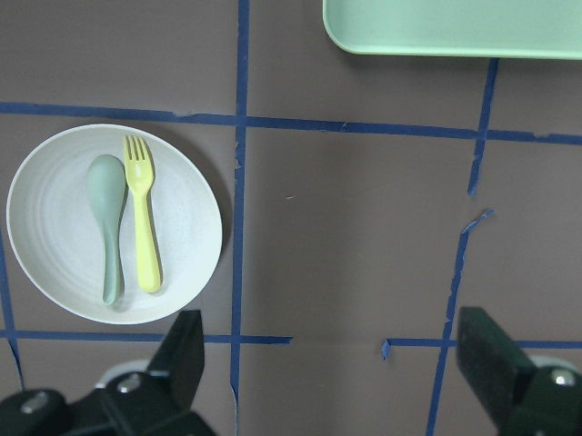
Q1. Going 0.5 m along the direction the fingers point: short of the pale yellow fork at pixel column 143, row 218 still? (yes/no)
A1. no

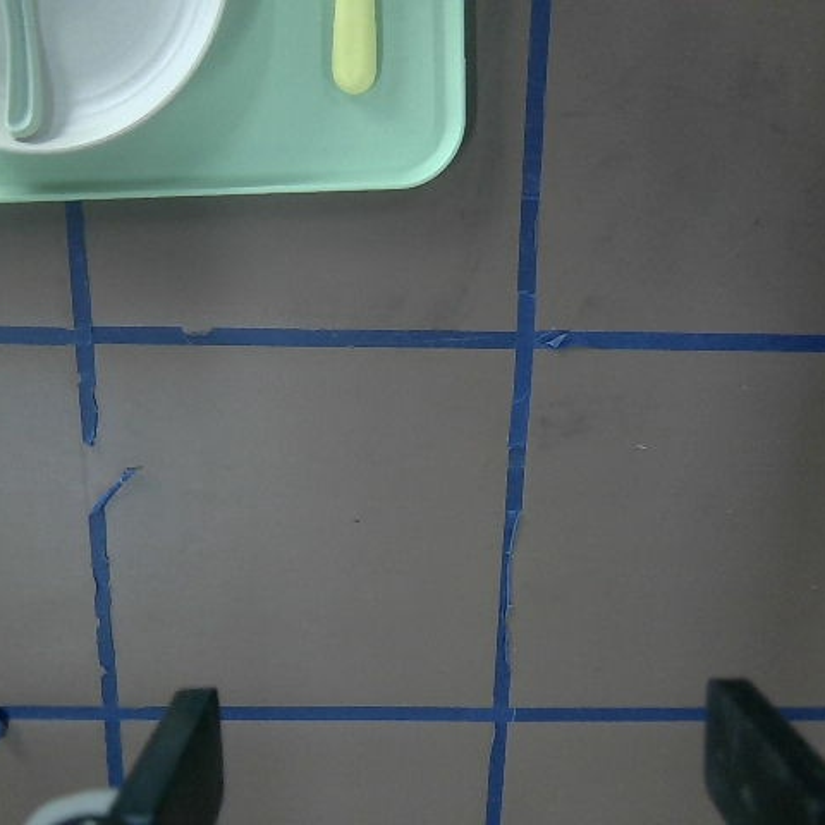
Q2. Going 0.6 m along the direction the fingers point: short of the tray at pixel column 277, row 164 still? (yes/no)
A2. no

